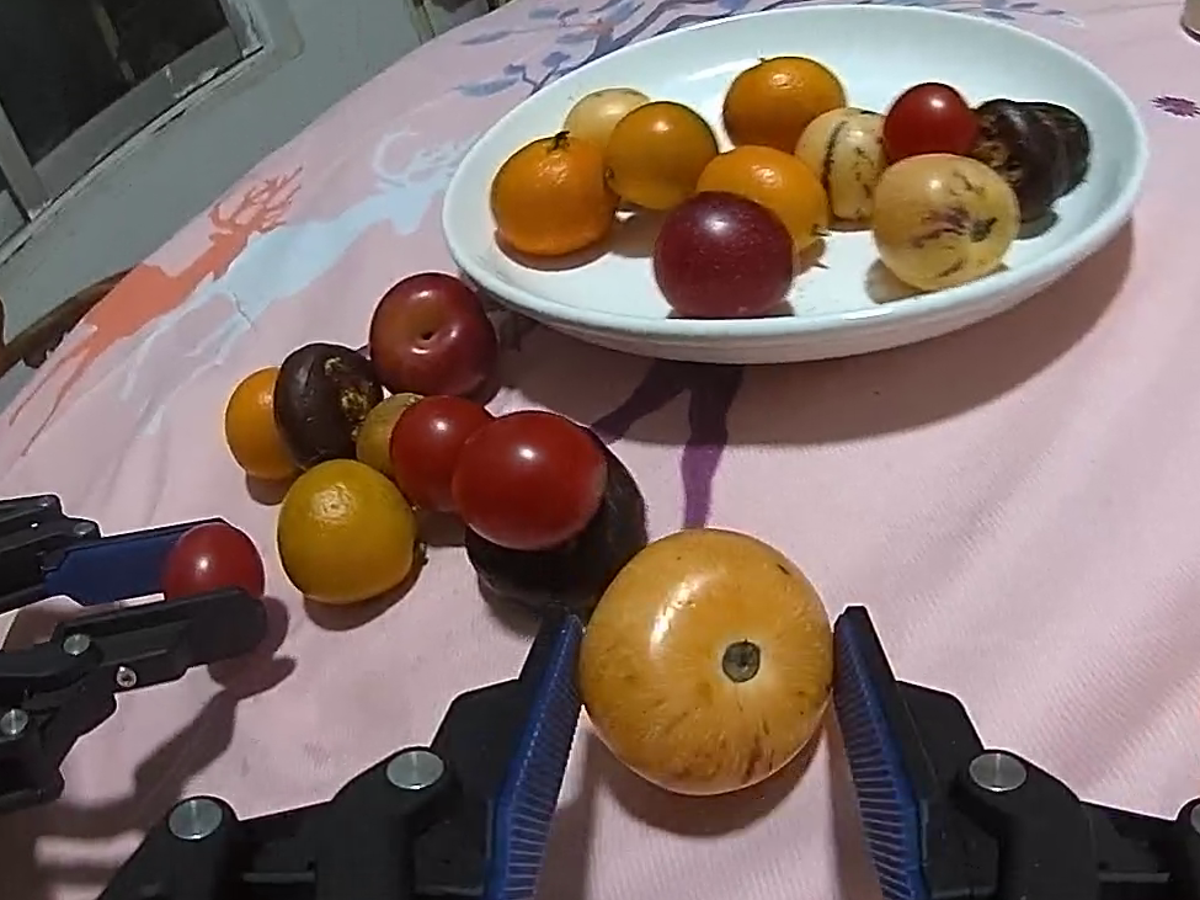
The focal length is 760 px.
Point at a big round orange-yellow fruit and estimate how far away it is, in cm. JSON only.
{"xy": [708, 655], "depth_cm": 11.2}
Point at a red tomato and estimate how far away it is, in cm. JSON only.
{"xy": [531, 472], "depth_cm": 14.6}
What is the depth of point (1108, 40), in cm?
36.0
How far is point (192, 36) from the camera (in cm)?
104.4
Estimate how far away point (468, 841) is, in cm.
7.0
